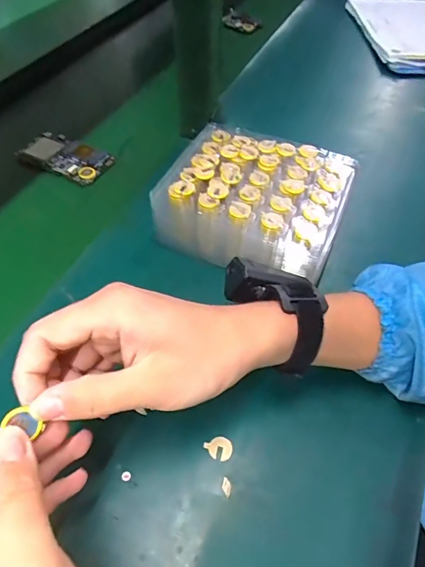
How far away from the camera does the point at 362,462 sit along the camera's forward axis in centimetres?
31.0

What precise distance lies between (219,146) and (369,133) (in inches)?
10.24

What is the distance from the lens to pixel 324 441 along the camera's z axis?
317 mm

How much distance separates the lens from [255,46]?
75.8 cm

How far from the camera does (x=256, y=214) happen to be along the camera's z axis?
36.4cm

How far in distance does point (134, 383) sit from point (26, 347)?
0.062 m

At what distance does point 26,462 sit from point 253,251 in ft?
0.805

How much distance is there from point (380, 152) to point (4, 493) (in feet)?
1.829

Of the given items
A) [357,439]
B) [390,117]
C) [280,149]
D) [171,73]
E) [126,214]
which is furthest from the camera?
[390,117]

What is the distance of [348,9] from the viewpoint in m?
0.803

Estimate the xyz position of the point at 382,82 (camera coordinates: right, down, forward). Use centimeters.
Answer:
(28.0, -33.0, 66.4)

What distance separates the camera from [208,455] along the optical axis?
1.004 feet

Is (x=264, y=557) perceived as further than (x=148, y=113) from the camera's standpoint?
No

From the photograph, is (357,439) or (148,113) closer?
(357,439)

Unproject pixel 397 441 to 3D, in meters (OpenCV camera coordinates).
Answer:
(0.146, 0.125, 0.319)

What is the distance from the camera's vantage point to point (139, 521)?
11.09 inches

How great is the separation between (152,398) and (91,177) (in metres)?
0.366

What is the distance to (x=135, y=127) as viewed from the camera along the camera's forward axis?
579mm

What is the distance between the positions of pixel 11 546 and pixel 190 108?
1.529 ft

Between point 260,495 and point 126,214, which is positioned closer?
point 260,495

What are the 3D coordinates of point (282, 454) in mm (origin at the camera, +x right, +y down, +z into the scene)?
(54, 131, 311)

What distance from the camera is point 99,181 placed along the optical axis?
0.509m

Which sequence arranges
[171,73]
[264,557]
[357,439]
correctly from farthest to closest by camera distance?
[171,73] > [357,439] > [264,557]
